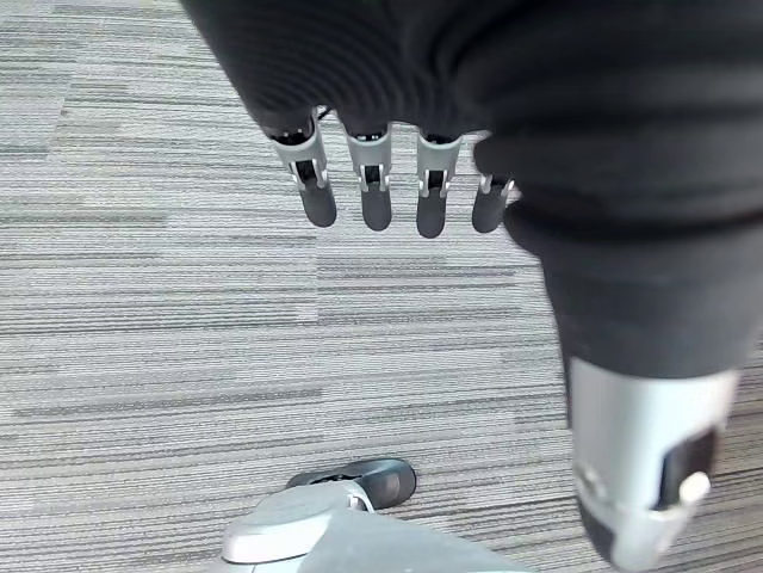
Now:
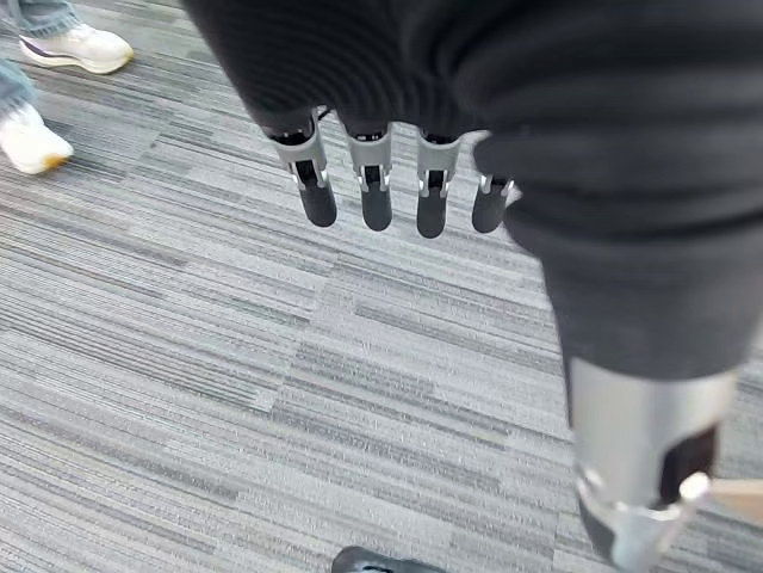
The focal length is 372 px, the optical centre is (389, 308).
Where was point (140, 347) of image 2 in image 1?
[159, 307]
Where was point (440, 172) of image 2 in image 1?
on the gripper
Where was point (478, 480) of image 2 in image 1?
[502, 311]
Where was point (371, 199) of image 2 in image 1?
on the gripper
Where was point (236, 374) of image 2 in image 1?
[269, 299]
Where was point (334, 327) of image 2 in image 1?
[339, 235]
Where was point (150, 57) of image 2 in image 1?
[13, 24]
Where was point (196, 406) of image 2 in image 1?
[244, 337]
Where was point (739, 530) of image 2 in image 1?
hidden
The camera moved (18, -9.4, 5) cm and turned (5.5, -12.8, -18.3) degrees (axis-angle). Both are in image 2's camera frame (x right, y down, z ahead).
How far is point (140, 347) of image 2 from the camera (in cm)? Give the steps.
Same point in image 1: (159, 307)
Lens distortion: small
With the camera's turn undone = (159, 307) rotated by (-5.5, 12.8, 18.3) degrees = (266, 288)
Disparity in x = 266 - 140 = 126 px
Pixels from centre = 266 - 389 = -123 px
Depth = (focal length * move right - pixels from centre * move ahead) / disparity = (372 * 18 - (-123) * 5) / 126 = (6696 - (-615)) / 126 = 7311 / 126 = 58.0 cm
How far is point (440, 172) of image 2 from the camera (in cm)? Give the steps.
Same point in image 1: it moves with the camera, so can't triangulate
Depth ≈ 15.8 cm
